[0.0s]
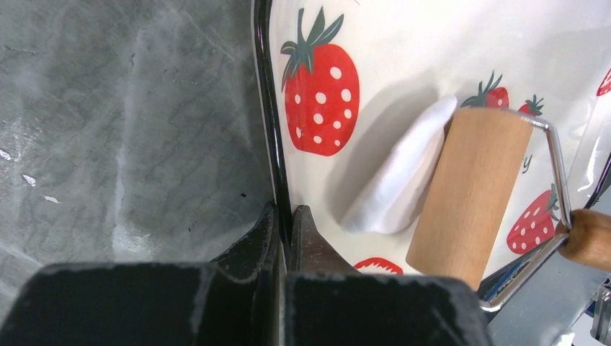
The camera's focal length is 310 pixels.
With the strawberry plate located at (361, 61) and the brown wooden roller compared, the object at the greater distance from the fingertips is the brown wooden roller.
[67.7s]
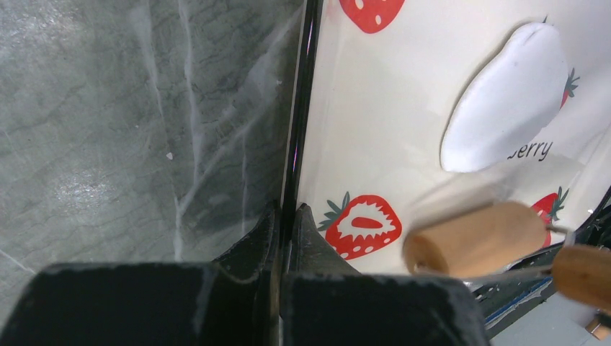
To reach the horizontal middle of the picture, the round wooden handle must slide left.
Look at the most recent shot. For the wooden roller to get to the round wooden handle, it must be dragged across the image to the right.
